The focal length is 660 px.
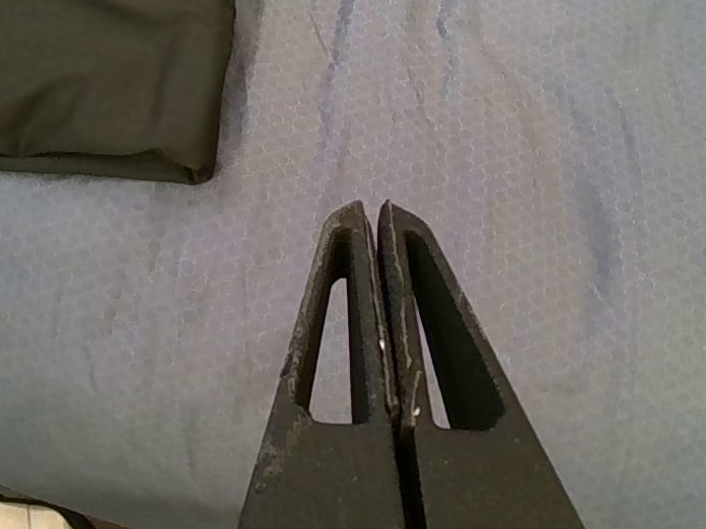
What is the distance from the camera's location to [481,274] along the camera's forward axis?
0.979 ft

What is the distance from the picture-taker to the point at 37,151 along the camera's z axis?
30.3cm

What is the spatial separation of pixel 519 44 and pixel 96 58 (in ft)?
0.72

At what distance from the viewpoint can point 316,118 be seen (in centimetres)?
33.0

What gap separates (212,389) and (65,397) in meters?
0.07

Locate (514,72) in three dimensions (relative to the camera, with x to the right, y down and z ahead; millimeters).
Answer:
(84, -101, 346)

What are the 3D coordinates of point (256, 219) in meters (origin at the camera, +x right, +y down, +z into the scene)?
(-0.046, -0.022, 0.308)

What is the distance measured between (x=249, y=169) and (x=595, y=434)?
198 mm

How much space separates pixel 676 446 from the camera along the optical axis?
0.30m

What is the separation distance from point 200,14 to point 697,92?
0.26 meters

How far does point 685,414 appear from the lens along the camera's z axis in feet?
0.97

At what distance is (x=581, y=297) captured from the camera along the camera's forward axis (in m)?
0.30

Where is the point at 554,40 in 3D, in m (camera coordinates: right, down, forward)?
(0.108, -0.121, 0.356)

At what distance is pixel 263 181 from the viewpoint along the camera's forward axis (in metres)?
0.32

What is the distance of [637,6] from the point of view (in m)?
0.37

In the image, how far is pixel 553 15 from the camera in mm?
363

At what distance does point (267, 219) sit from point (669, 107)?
211 millimetres

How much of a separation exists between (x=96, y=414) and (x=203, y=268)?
89 mm
